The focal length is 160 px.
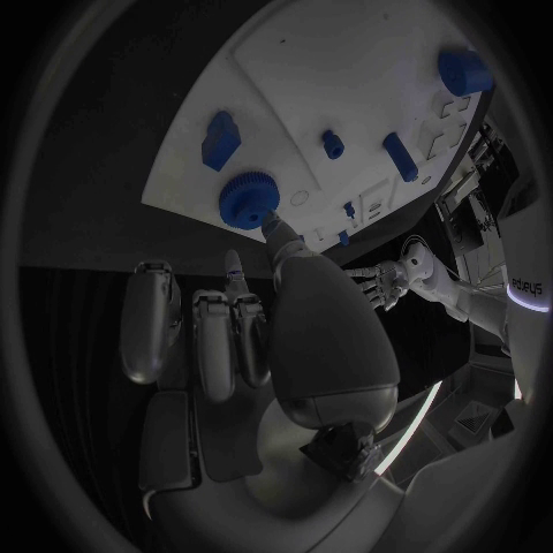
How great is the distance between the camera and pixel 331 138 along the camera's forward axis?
0.09 meters

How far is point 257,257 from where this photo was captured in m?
0.31

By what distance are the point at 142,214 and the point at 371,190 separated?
0.973ft

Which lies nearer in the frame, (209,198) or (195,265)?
(209,198)

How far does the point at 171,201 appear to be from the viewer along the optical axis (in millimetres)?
116

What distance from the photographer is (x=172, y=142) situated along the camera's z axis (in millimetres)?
76

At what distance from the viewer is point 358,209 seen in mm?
243

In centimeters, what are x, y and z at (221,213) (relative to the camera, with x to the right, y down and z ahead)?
(-4.8, -4.8, 13.9)

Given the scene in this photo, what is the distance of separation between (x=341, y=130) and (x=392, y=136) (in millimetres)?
59

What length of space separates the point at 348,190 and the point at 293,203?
83 mm

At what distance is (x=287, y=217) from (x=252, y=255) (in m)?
0.11

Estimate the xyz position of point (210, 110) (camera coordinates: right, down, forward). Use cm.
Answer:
(-3.8, -8.2, 7.0)

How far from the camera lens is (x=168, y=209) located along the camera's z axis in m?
0.12

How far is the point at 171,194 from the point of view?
111 millimetres

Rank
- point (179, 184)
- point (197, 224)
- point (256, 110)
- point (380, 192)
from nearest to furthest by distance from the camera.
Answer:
point (256, 110) < point (179, 184) < point (197, 224) < point (380, 192)

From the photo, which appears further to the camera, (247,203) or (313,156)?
(247,203)

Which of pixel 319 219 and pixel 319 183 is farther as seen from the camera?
pixel 319 219

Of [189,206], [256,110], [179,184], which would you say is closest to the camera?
[256,110]

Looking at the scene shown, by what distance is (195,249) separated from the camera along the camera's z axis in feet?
0.67

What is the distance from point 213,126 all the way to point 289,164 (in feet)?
0.25

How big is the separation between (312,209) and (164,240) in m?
0.20

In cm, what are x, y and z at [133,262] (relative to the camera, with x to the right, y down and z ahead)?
(-19.7, -1.6, 16.6)

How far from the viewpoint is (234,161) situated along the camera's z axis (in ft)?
0.36
